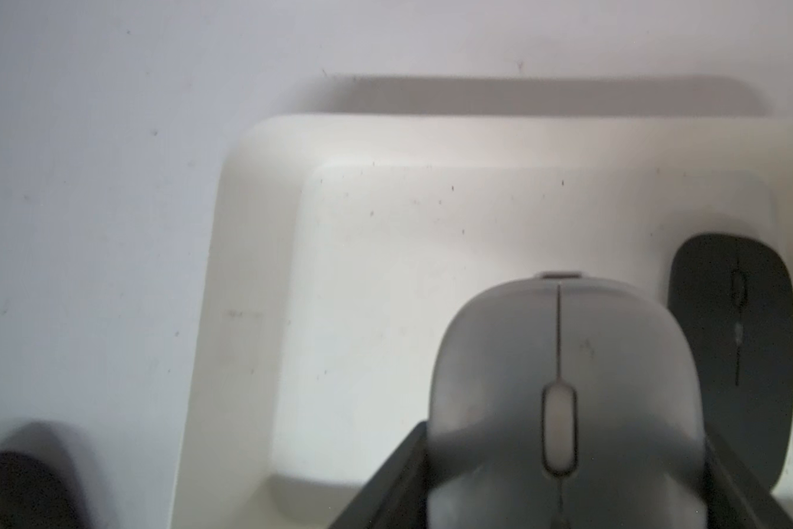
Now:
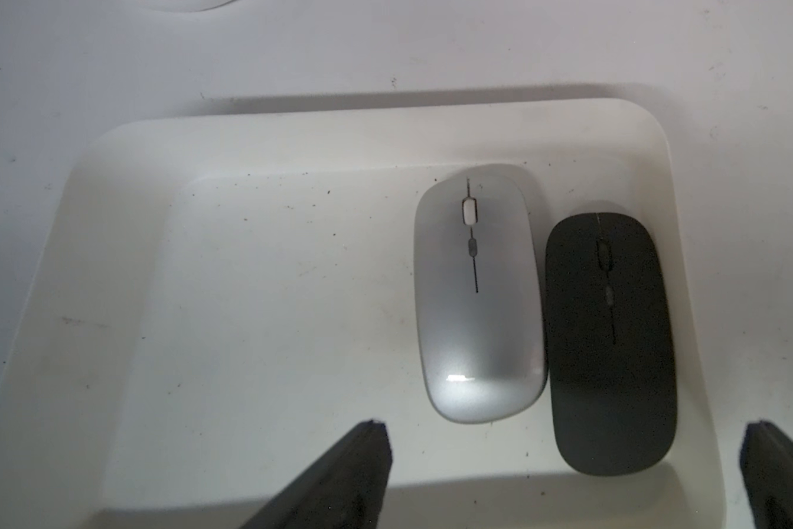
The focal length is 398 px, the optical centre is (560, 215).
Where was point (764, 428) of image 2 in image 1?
on the gripper
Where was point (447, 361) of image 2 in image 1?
hidden
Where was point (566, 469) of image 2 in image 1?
hidden
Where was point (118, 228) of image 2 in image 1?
[258, 211]
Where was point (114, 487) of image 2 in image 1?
[277, 455]
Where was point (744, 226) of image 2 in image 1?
out of view
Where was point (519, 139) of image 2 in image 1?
[661, 150]
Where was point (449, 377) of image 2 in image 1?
hidden
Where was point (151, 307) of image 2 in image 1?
[293, 292]
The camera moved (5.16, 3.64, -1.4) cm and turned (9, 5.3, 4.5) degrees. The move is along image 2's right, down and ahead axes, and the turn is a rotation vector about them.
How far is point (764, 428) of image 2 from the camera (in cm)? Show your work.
Same point in image 1: it moves with the camera, so can't triangulate
Depth by eye ≈ 8.9 cm
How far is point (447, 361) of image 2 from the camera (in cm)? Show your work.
Same point in image 1: hidden, so can't triangulate
Depth by eye ≈ 17.1 cm
